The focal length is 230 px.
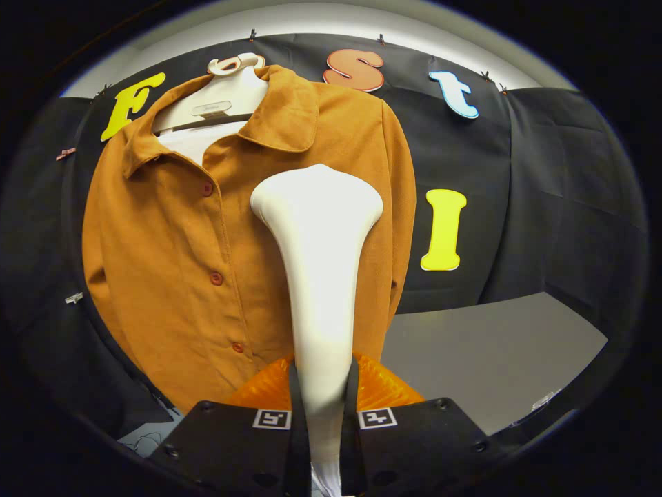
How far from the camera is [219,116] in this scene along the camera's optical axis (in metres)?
0.183

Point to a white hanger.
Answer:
(225, 96)

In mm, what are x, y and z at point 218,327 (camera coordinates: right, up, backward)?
(-126, -100, -216)

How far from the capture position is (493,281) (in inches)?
32.13

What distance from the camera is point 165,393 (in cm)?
21.1

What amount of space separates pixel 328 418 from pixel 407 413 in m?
0.064

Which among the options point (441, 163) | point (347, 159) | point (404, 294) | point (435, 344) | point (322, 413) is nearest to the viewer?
point (322, 413)

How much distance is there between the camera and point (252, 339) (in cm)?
22.1

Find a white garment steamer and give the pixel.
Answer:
[321,262]

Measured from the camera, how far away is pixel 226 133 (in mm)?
177

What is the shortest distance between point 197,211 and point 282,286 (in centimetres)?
12.1

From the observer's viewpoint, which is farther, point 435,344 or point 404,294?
point 404,294

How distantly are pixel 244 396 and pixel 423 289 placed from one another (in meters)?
0.814

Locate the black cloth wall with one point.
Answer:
[555, 206]

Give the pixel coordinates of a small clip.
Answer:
[73,299]

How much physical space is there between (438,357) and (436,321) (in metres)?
0.098

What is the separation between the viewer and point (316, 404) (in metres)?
0.096

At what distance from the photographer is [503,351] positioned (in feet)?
0.785

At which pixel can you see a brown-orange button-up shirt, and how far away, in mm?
(176,235), 198 mm

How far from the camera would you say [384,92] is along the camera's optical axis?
0.556m

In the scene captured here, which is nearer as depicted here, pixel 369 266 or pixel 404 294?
pixel 369 266

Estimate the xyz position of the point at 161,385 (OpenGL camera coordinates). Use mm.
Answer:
(-266, -242, -209)
